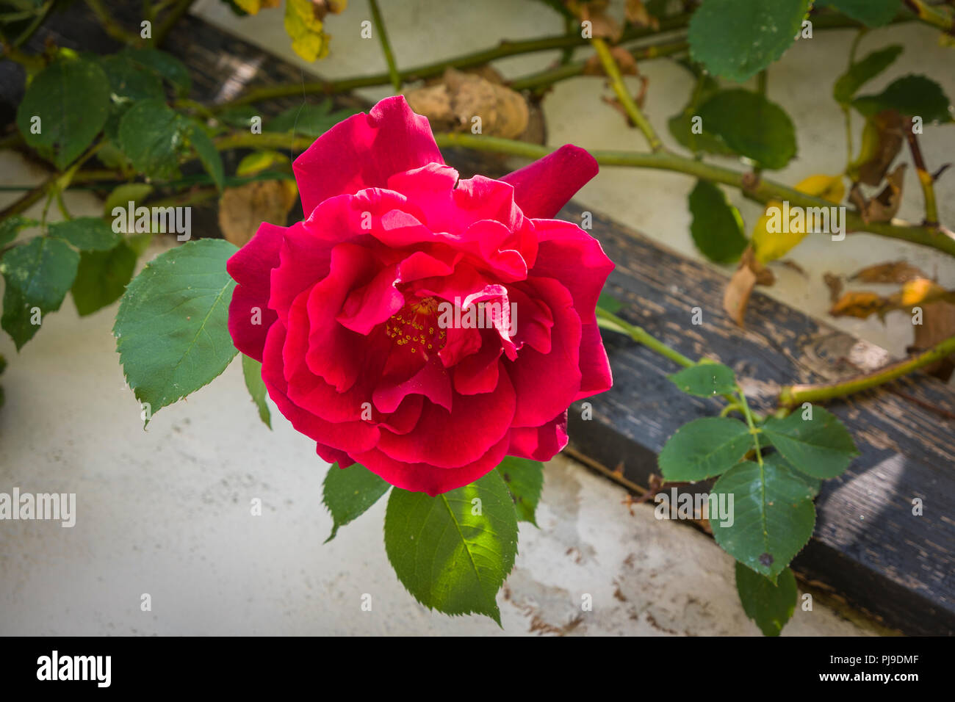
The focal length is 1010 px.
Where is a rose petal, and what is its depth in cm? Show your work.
Pixel: (365, 153)
Edges: (298, 183), (428, 124)
Size in the image = √((428 − 298)² + (183 − 124)²) = 143 px
True size ≈ 3.3 cm
Distance = focal length × true size / size in the image = 1010 × 3.3 / 143 = 23.3 cm
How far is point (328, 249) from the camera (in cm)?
22.2
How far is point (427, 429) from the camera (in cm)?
23.0
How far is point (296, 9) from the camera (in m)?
0.326
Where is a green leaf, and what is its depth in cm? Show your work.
Pixel: (175, 323)
Edges: (147, 422), (204, 239)
Size in the image = √((204 − 147)² + (422 − 239)²) = 192 px
True size ≈ 4.8 cm
Distance = focal length × true size / size in the image = 1010 × 4.8 / 192 = 25.2 cm
